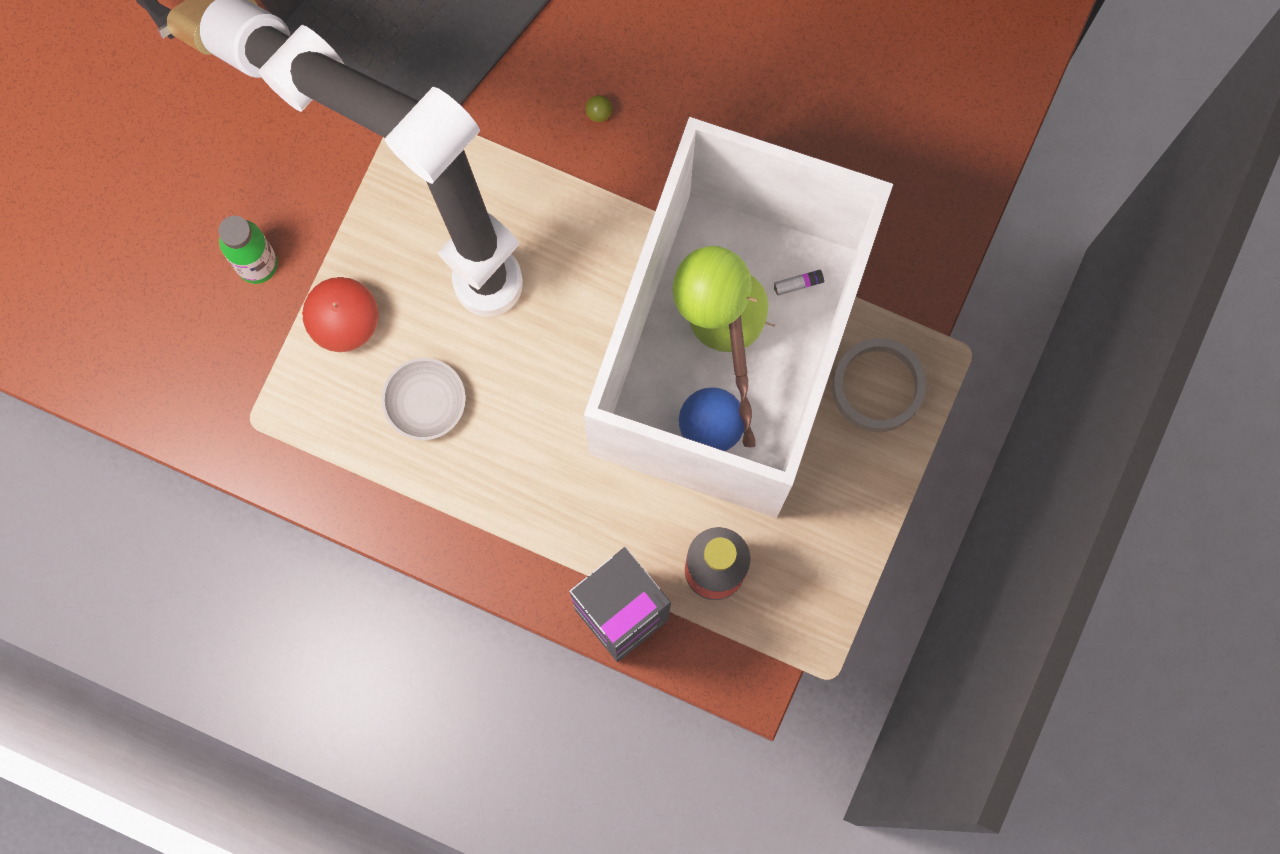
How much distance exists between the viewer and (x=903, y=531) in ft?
10.023

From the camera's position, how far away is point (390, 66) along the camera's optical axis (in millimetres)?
2234

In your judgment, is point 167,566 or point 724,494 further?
point 167,566

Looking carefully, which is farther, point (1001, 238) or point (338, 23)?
point (1001, 238)

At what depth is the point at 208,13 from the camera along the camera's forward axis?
2042mm

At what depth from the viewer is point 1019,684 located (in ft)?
6.303

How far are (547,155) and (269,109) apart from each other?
29.5cm

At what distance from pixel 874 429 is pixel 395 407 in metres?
0.485

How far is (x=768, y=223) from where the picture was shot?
221.5 cm

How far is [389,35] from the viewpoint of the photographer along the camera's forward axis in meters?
2.239

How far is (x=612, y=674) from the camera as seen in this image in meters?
3.018

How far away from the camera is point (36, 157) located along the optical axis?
223.1 cm

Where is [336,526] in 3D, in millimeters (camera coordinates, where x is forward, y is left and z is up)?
(2164, 306, -100)

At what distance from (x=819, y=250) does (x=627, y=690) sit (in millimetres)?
996

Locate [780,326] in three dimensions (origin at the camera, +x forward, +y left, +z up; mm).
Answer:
(2195, -144, 103)

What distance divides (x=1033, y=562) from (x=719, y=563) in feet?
1.219

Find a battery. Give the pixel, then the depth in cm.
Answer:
(798, 282), 218.9 cm
